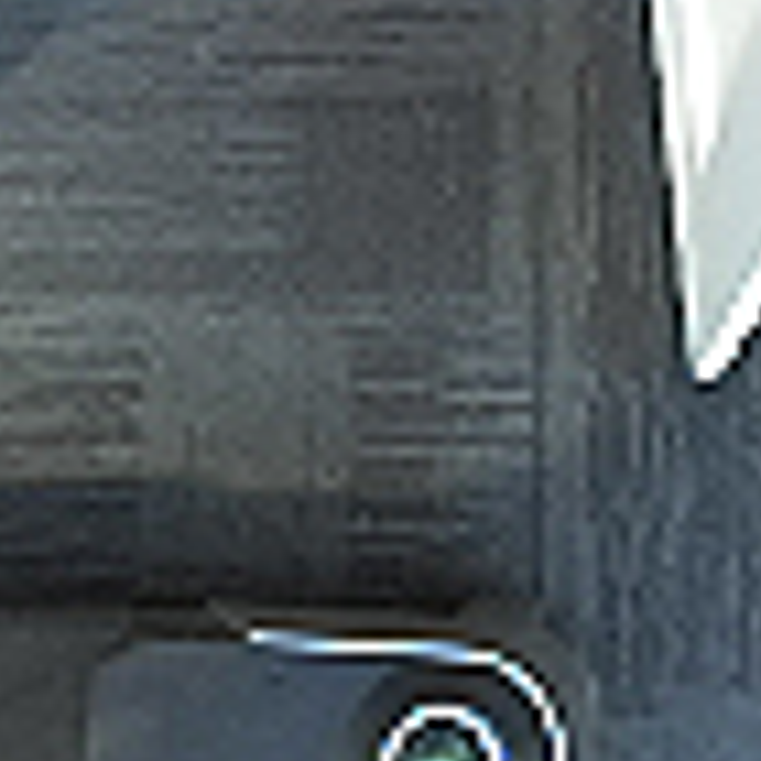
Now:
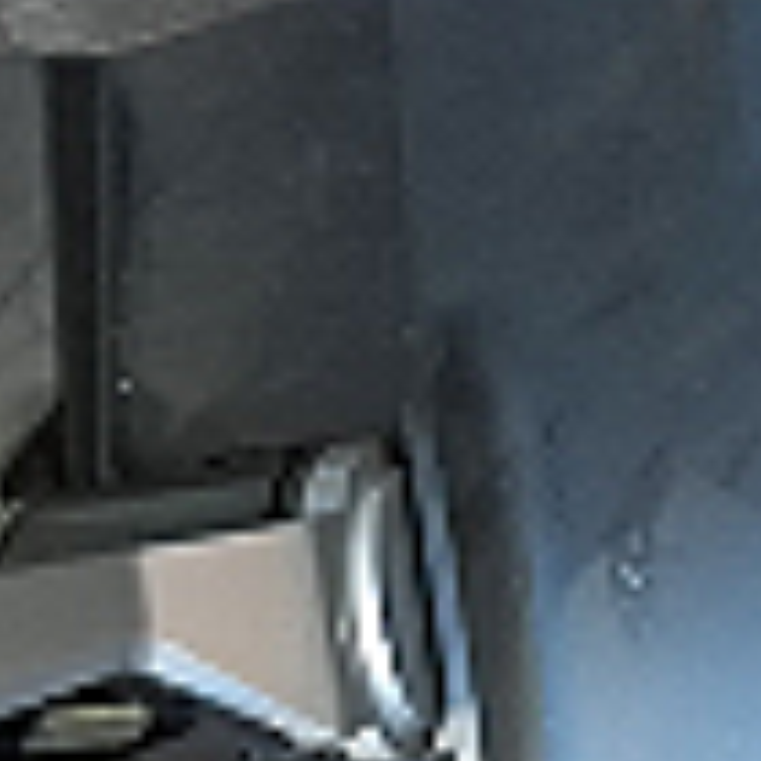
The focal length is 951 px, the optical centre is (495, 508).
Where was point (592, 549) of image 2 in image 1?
out of view
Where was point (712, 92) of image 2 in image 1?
out of view
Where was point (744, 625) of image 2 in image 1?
out of view
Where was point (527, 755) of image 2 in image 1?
out of view
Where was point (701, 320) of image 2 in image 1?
out of view
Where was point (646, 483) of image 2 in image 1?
out of view
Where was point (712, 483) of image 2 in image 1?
out of view
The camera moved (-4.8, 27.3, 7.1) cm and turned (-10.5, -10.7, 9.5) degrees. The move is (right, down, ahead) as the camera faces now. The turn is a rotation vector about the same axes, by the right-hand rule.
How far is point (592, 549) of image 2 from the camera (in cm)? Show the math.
In image 1: out of view, so can't triangulate
Depth: about 40.0 cm
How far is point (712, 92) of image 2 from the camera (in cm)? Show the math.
In image 1: out of view, so can't triangulate
Depth: about 39.5 cm
